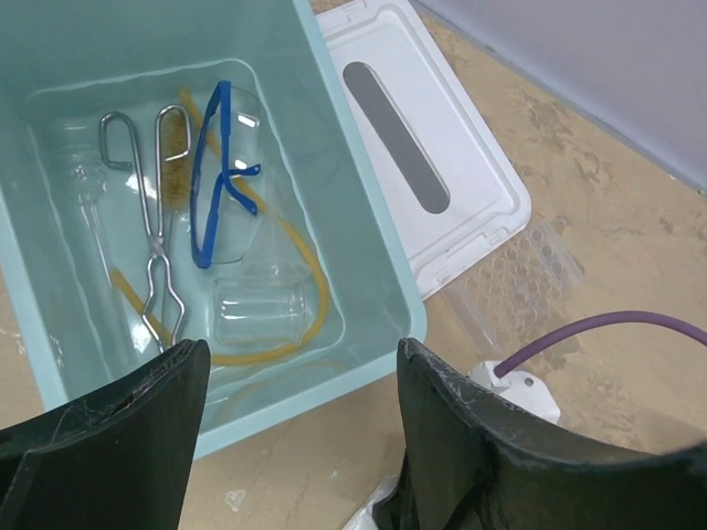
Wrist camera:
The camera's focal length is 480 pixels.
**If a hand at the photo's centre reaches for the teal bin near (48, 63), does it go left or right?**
Left.

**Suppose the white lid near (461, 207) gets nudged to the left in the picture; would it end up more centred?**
Yes.

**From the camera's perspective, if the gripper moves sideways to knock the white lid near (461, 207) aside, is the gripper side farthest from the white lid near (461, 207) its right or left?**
Left.

